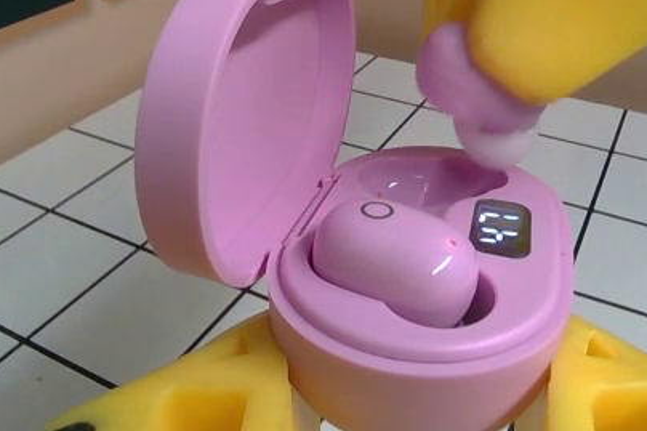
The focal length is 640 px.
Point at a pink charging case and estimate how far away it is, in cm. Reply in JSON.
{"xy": [245, 100], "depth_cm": 9.2}
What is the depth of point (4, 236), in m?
0.49
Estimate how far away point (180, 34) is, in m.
0.07
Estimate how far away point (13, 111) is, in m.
0.59
